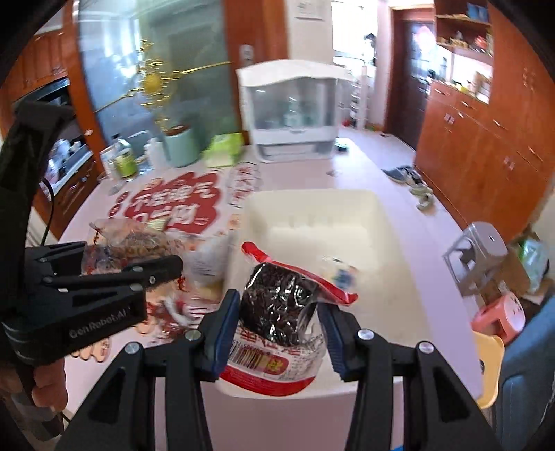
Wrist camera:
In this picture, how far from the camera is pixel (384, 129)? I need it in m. approximately 2.544 metres
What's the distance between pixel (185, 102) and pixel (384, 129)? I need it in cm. approximately 295.1 centimetres
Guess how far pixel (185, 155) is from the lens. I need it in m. approximately 0.615 metres
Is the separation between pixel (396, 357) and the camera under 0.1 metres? yep
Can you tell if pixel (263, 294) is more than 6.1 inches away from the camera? nope
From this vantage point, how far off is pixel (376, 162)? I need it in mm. approximately 1940 millimetres
